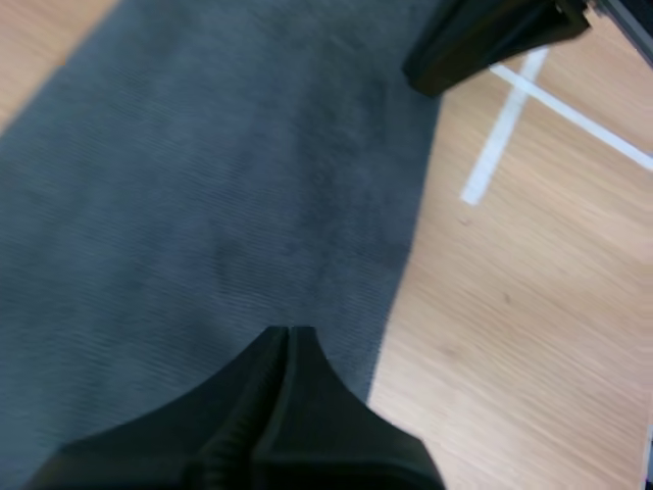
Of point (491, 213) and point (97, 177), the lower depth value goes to point (97, 177).
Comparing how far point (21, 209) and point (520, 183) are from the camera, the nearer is point (21, 209).
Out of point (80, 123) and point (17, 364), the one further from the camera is point (80, 123).
